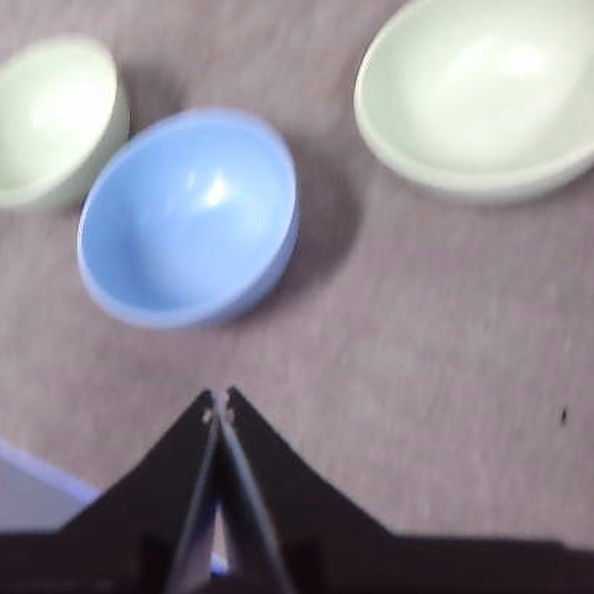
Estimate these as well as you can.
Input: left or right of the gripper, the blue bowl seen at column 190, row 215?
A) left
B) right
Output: A
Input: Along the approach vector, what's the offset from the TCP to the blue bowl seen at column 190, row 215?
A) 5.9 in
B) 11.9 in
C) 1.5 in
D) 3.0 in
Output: B
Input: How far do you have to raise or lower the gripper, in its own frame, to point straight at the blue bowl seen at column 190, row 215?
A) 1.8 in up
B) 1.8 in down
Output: B
